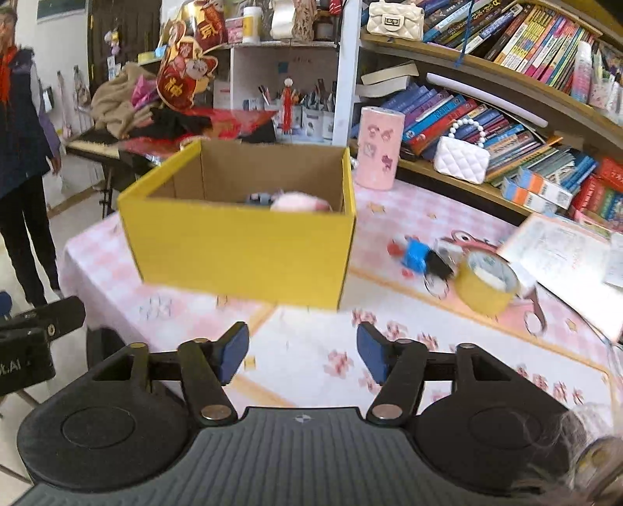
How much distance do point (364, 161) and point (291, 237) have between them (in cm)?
37.6

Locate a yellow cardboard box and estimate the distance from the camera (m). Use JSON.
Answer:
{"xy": [241, 249], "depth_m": 0.276}

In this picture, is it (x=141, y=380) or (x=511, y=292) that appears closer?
(x=141, y=380)

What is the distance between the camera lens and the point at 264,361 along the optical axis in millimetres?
263

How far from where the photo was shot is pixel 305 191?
45.8cm

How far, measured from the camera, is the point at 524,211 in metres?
0.519

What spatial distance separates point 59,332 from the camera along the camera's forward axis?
0.758 ft

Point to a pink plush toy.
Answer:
[298,202]

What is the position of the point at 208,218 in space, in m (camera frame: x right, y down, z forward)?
(-0.085, -0.037, 0.258)

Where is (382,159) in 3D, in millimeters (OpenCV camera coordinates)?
(163, -197, 540)

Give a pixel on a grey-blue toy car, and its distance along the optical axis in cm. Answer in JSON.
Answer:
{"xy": [259, 199], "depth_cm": 42.5}

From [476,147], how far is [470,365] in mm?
646

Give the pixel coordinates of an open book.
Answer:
(561,253)

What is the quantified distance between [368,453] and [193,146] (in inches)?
17.90

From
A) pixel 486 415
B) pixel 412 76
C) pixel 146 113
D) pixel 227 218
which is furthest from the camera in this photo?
pixel 146 113

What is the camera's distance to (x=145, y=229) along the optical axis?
0.276 metres

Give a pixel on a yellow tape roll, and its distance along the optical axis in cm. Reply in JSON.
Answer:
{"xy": [487, 284], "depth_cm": 30.2}

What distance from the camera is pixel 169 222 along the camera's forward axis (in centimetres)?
26.6

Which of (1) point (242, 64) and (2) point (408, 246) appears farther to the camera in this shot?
(1) point (242, 64)

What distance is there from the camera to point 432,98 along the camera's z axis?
22.70 inches

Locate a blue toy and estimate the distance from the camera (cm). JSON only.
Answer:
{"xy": [415, 253], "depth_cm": 37.7}

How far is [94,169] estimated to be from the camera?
2103 mm

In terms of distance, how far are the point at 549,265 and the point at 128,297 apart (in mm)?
648
